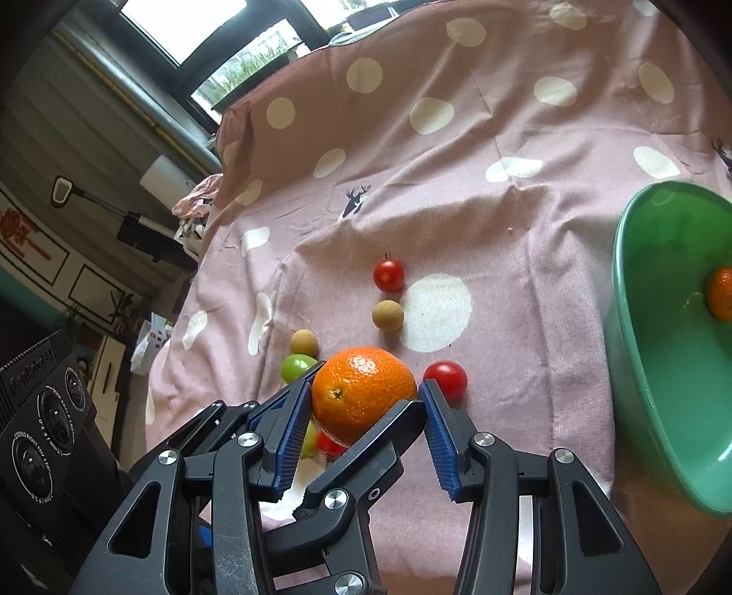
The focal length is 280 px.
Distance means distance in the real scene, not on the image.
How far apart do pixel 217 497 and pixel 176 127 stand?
1263mm

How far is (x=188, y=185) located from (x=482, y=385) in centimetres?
120.8

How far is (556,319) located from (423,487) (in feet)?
0.462

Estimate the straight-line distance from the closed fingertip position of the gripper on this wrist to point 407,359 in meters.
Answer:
0.095

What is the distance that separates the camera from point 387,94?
0.364m

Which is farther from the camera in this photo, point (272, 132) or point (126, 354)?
point (126, 354)

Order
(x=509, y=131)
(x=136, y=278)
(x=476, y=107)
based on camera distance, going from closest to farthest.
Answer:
(x=509, y=131) < (x=476, y=107) < (x=136, y=278)

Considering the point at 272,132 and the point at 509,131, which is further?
the point at 272,132

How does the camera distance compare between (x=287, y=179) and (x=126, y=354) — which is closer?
(x=287, y=179)

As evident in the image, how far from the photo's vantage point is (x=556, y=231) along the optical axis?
0.538 feet

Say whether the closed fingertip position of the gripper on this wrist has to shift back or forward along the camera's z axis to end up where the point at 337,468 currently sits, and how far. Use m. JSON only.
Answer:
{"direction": "back", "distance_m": 0.053}

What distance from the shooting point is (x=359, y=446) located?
82 millimetres

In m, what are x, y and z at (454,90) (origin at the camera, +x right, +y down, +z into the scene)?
(0.132, -0.328, 0.303)

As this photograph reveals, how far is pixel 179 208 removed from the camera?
0.593m

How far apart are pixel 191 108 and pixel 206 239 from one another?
952 millimetres

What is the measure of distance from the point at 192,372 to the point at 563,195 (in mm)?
489

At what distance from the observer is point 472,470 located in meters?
0.068

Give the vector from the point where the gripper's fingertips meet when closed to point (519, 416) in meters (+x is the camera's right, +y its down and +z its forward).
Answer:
(0.095, 0.027, 0.019)

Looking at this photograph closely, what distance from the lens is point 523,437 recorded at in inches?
5.53

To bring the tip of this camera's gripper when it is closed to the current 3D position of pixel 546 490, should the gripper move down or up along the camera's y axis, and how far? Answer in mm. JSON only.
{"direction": "down", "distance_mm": 17}

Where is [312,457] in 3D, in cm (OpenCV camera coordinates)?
(-4.5, 12.0, 21.3)

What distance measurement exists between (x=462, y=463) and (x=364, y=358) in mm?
56

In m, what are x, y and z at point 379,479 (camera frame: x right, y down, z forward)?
(0.004, 0.050, 0.074)

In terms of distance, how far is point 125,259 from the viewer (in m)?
1.414

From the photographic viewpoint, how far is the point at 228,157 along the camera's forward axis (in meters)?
0.506

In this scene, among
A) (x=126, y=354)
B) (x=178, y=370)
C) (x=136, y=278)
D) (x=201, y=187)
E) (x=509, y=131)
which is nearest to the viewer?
(x=509, y=131)

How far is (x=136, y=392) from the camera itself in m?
1.350
